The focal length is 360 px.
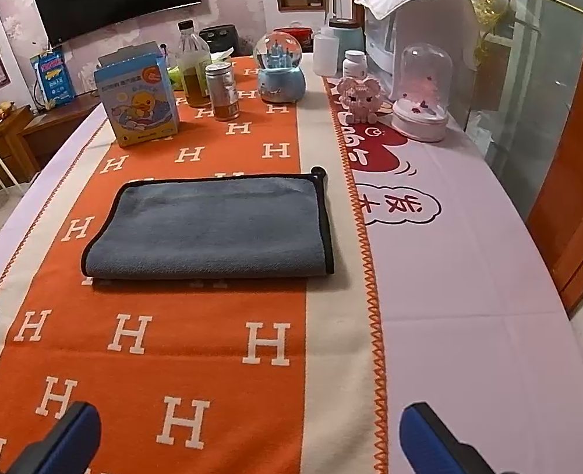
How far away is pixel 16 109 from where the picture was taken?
2.027 m

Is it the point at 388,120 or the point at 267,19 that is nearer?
the point at 388,120

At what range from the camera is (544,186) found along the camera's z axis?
17.86 inches

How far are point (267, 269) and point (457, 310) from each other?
0.707ft

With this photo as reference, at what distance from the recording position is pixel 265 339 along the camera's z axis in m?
0.338

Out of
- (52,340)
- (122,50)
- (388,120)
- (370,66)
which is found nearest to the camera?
(52,340)

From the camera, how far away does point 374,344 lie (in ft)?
1.084

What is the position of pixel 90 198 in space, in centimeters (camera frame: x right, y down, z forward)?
(-33.5, -7.7, 53.4)

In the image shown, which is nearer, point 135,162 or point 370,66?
point 135,162

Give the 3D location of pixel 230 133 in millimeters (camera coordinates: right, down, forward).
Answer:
(-108, -196, 642)

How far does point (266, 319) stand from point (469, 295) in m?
0.234

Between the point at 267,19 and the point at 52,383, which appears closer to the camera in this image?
the point at 52,383

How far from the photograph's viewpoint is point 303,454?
0.837 ft

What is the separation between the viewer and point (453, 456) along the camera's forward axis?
75 mm

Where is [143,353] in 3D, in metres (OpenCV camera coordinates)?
(-0.151, 0.116, 0.328)

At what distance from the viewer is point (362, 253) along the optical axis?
16.36 inches

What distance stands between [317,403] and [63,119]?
2474 millimetres

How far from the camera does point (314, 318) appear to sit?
35.4 cm

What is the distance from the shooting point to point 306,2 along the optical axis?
1.882 metres

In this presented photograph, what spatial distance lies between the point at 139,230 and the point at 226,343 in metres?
0.208

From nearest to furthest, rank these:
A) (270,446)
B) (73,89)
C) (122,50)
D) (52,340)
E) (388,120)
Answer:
(270,446) < (52,340) < (122,50) < (388,120) < (73,89)

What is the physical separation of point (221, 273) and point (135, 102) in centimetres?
42.5

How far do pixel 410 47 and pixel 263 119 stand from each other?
31.7cm
